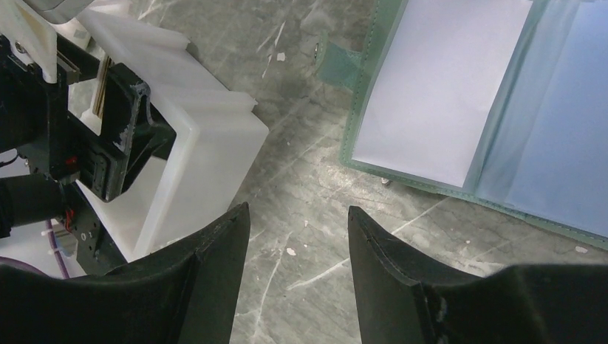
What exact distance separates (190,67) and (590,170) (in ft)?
0.818

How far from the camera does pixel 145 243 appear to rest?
0.664ft

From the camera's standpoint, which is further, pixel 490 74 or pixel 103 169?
pixel 103 169

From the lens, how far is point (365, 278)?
98 mm

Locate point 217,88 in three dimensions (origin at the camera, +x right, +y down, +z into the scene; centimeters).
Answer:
(-6.5, -6.3, 24.3)

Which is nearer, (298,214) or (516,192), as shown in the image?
(516,192)

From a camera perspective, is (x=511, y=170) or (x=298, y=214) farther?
(x=298, y=214)

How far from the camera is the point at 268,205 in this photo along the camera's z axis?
251mm

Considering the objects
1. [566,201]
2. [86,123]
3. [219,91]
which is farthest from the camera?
[86,123]

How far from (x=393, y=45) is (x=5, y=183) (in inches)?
17.93

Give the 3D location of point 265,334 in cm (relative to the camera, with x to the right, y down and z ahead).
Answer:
(-3.3, 13.9, 27.4)

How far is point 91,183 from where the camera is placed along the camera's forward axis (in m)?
0.212

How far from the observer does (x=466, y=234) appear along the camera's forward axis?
17.5cm

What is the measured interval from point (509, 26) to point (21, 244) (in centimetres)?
65.6

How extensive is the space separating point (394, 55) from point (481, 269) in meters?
0.126

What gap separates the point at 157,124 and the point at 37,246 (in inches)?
18.01

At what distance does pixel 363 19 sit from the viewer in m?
0.189

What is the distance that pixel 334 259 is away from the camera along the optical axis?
225 millimetres

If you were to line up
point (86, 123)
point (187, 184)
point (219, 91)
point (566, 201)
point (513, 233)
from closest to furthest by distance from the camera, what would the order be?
point (566, 201) < point (513, 233) < point (187, 184) < point (219, 91) < point (86, 123)

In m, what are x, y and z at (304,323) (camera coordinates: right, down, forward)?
(0.001, 0.118, 0.249)

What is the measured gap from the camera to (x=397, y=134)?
172 millimetres

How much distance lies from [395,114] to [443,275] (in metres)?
0.117

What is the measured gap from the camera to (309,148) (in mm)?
222
